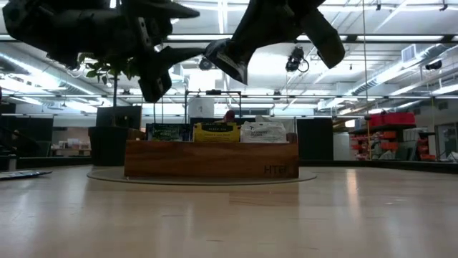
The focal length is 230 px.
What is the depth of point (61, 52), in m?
0.323
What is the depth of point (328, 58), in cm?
22.0
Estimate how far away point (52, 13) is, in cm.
33.7
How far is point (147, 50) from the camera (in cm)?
30.8
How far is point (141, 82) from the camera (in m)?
0.312
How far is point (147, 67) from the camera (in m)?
0.293
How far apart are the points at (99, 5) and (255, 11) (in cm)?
22.9
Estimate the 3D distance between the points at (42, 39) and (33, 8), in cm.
4.0
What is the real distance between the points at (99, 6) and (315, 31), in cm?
30.5
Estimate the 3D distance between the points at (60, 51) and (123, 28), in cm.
10.8
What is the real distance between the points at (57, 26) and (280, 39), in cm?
28.5
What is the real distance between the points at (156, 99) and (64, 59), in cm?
14.0
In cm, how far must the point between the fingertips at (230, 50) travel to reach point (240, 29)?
2.9
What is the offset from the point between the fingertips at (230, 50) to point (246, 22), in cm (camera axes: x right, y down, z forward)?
1.9, -2.6, -2.2
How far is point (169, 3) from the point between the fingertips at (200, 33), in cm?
4.5
